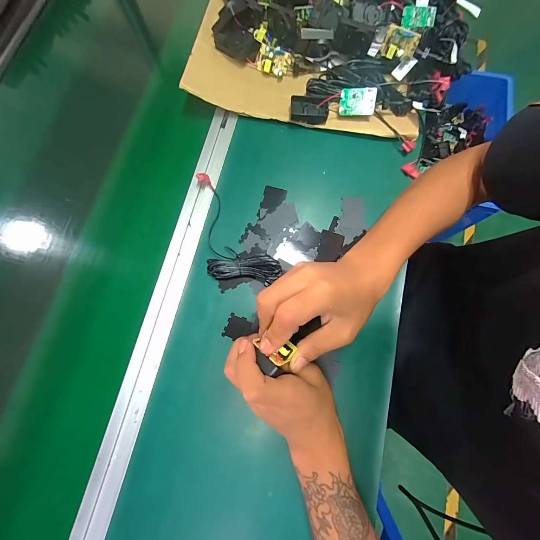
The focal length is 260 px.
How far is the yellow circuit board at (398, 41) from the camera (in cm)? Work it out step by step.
Opposite edges: (401, 26), (390, 59)
True size ≈ 5.4 cm
Size in the image = √((401 − 390)² + (59 − 26)²) = 35 px
Depth = focal length × true size / size in the image = 260 × 5.4 / 35 = 40.1 cm
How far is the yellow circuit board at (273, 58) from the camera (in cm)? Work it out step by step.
Opposite edges: (257, 56), (291, 66)
True size ≈ 5.8 cm
Size in the image = √((291 − 257)² + (66 − 56)²) = 35 px
Depth = focal length × true size / size in the image = 260 × 5.8 / 35 = 43.1 cm
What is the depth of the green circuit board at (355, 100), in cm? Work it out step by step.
Opposite edges: (339, 101), (376, 101)
True size ≈ 5.7 cm
Size in the image = 376 − 339 = 37 px
Depth = focal length × true size / size in the image = 260 × 5.7 / 37 = 40.1 cm
